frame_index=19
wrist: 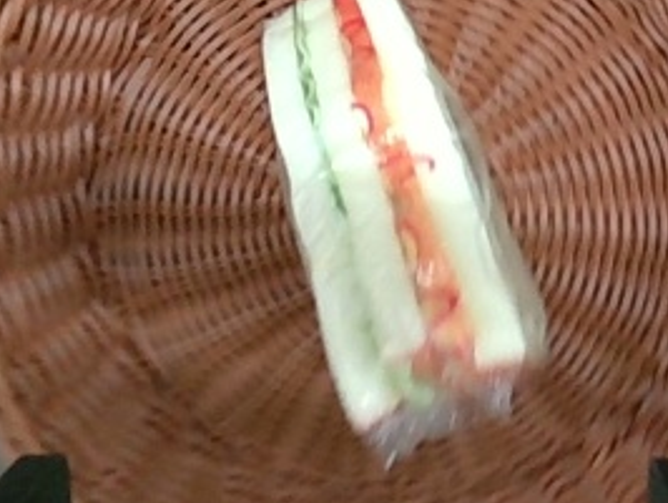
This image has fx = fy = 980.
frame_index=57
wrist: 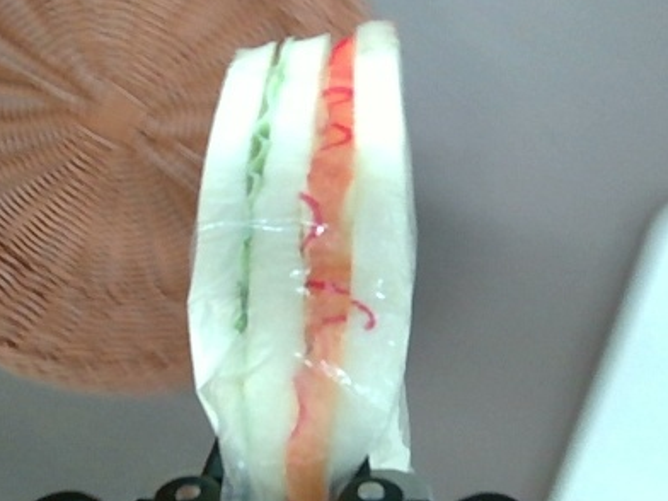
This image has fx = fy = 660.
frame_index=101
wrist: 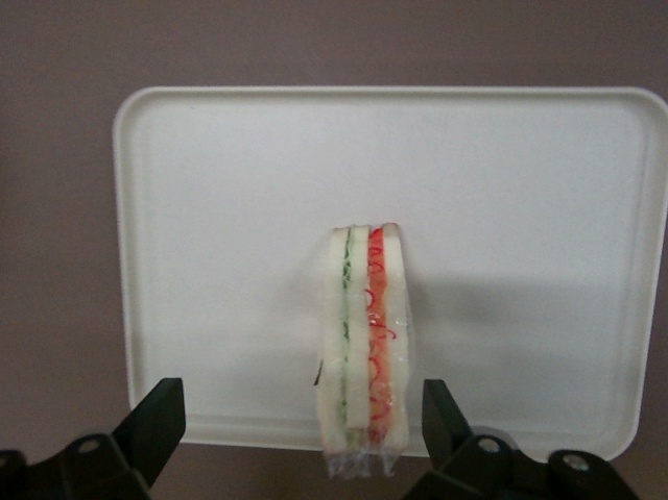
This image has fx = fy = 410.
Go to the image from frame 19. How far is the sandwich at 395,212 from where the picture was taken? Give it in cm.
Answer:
25.6 centimetres
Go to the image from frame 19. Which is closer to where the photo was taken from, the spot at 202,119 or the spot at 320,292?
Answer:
the spot at 320,292
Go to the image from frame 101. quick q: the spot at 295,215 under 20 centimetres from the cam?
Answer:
no
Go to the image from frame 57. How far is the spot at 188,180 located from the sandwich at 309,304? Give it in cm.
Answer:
26.0 centimetres
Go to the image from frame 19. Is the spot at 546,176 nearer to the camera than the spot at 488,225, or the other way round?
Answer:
the spot at 488,225
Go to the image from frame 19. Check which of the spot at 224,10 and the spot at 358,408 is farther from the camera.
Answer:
the spot at 224,10
